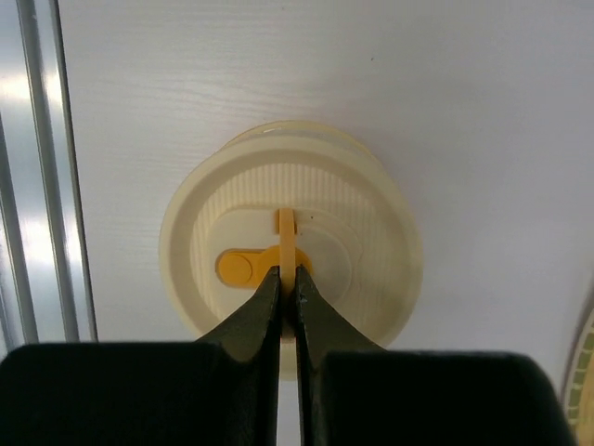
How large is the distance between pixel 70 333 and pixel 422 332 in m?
0.259

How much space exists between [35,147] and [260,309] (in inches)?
8.46

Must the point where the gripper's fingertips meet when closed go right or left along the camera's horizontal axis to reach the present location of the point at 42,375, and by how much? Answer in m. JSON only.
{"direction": "left", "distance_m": 0.020}

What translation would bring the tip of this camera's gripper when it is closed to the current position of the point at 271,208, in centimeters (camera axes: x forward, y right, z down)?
(0.4, -0.7, -2.7)

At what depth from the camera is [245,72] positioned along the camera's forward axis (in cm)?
22.0

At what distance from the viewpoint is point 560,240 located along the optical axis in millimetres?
251

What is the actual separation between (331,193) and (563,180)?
0.614 feet

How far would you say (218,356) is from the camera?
0.035 meters

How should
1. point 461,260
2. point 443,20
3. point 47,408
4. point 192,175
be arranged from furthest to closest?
point 461,260 > point 443,20 > point 192,175 > point 47,408

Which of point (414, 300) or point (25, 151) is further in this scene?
point (25, 151)

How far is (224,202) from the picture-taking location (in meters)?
0.154

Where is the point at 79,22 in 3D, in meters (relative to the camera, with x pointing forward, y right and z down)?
(0.212, -0.128, -0.120)

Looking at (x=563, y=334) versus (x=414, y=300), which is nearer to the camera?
(x=414, y=300)

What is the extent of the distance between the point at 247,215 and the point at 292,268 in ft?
0.100

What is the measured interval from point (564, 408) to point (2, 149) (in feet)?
1.439

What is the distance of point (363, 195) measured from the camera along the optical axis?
0.151 metres

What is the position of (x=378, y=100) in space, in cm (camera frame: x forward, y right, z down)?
(22.6, 5.1, -7.8)

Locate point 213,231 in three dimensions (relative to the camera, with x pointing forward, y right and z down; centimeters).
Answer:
(15.5, -3.5, 0.2)

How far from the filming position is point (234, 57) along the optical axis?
0.715ft

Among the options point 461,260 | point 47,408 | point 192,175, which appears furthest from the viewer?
point 461,260

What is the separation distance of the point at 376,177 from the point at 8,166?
0.766 ft

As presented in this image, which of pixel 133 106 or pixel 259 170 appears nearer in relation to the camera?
pixel 259 170

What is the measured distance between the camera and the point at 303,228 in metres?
0.155

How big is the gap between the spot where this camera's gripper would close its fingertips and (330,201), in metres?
0.036

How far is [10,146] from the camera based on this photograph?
227mm

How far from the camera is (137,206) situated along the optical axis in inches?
9.47

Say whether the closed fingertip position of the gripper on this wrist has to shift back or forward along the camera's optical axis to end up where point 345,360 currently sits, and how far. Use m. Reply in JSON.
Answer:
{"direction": "back", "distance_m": 0.115}
